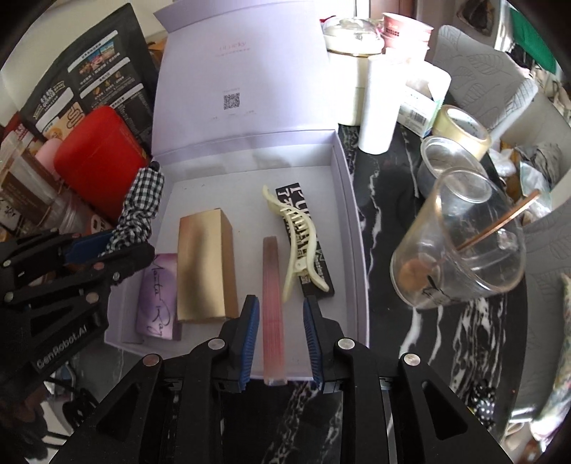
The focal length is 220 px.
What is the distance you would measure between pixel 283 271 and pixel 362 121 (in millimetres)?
207

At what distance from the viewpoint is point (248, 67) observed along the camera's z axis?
19.1 cm

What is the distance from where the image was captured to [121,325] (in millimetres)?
163

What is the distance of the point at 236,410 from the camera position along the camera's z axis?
0.158 metres

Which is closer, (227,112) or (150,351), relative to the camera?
(150,351)

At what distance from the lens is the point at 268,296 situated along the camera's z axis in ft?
0.519

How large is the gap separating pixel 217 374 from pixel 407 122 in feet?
1.259

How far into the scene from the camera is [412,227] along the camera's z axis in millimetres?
144

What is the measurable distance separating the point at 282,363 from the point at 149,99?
34.5cm

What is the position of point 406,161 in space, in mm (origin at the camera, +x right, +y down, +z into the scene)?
(171, -112, 248)

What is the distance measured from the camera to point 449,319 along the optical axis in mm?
164

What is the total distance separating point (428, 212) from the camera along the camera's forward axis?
10.8cm

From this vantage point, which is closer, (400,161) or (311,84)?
(311,84)

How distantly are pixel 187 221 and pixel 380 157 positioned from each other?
24.8 cm

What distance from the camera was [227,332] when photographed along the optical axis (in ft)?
0.284

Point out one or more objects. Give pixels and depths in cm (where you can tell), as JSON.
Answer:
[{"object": "black card", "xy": [289, 190], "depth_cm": 21.8}, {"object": "open lilac box", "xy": [348, 199], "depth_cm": 18.1}, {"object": "tape roll", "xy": [460, 131]}, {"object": "white roll", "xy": [378, 104], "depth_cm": 19.2}, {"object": "gold carton", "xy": [205, 264], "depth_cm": 17.6}, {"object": "tilted glass cup", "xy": [460, 243]}]

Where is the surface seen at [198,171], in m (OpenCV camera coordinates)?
(-0.105, -0.093, 0.258)

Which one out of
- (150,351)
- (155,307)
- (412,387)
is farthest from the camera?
(155,307)
